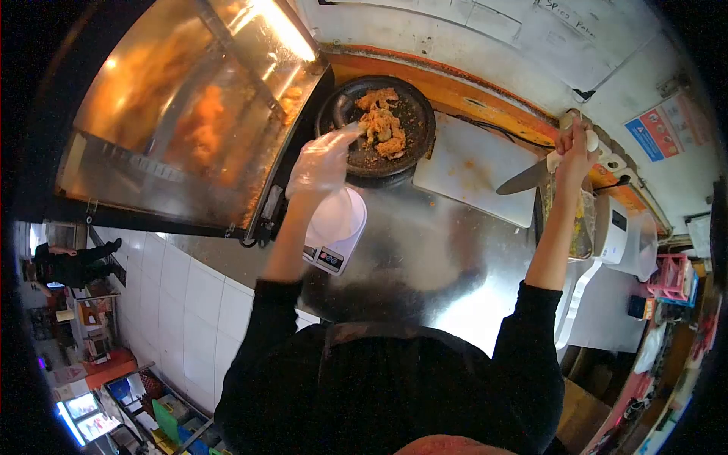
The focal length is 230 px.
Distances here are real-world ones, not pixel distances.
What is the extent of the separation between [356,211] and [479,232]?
31.7 centimetres

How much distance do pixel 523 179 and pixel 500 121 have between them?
25.3 centimetres

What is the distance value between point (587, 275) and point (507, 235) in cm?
46.1

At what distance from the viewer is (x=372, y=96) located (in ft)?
1.648

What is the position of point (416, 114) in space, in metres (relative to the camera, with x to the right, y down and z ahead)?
(0.110, -0.304, 0.531)

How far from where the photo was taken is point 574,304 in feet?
1.940

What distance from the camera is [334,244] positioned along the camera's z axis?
0.534 meters

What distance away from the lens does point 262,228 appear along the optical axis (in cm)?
49.8

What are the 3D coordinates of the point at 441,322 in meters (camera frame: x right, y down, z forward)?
(0.166, 0.213, 0.518)

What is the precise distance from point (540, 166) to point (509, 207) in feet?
0.729

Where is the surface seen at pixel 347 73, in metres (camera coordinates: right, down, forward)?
(-0.071, -0.445, 0.530)

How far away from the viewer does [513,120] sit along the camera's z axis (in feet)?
1.664

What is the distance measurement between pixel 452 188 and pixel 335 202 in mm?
290

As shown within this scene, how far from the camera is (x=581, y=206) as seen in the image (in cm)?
48.0

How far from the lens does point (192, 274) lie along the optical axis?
1.438 meters

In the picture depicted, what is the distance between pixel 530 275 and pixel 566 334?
1.890 feet

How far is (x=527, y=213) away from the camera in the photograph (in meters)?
0.529

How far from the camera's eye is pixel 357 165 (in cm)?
52.9
